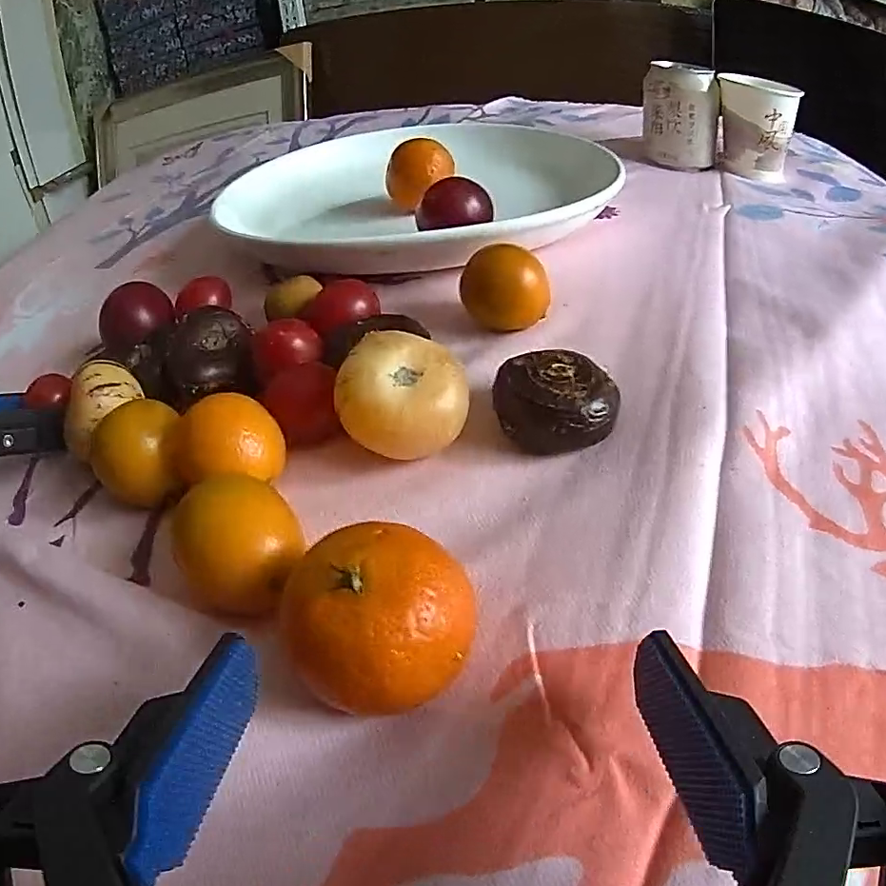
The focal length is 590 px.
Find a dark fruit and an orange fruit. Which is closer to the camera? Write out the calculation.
Dark fruit: pixel (555, 400), depth ≈ 18.0 cm
Orange fruit: pixel (503, 286), depth ≈ 22.6 cm
Depths: 18.0 < 22.6
Closer: dark fruit
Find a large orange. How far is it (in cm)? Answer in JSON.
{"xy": [380, 617], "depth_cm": 11.3}
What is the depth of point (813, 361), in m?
0.21
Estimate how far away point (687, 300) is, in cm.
25.1
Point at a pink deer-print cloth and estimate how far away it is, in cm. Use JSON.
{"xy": [872, 428], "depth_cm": 18.1}
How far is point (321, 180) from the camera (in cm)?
38.7
